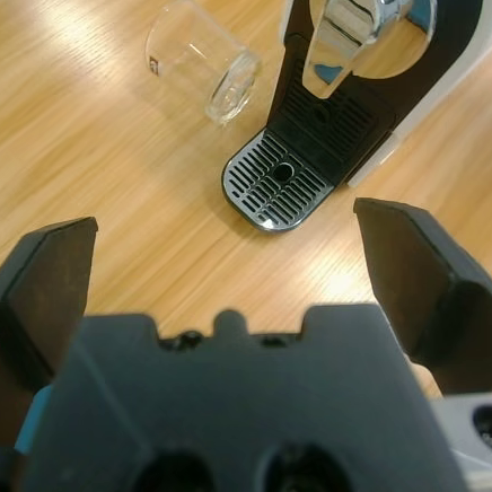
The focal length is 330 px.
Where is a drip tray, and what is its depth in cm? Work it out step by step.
Pixel: (272, 186)
Endpoints: (237, 153), (306, 217)
Apparent size = sqrt((306 - 237)^2 + (217 - 153)^2) = 94 px
Actual size: about 8.1 cm
Depth = focal length * actual size / apparent size = 330 * 8.1 / 94 = 28.4 cm
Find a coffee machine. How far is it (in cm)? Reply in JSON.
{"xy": [385, 28], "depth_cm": 14.7}
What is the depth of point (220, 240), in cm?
30.0
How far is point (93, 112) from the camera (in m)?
0.327
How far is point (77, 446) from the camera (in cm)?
4.0
